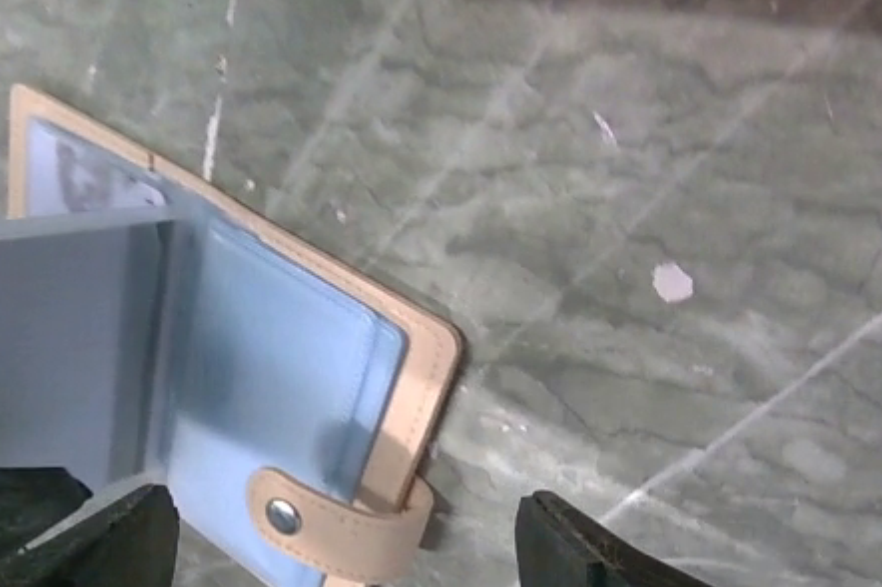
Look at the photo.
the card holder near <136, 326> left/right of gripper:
left
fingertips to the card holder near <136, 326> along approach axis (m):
0.07
